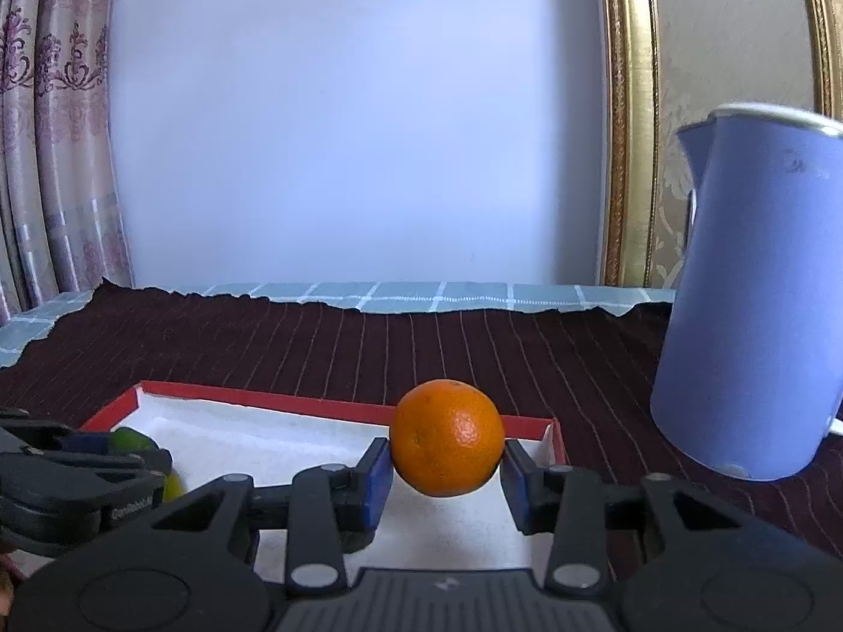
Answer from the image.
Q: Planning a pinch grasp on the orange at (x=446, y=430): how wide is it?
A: 3.4 cm
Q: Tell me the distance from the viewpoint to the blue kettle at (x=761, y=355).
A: 21.4 cm
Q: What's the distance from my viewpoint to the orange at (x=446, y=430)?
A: 12.6 cm
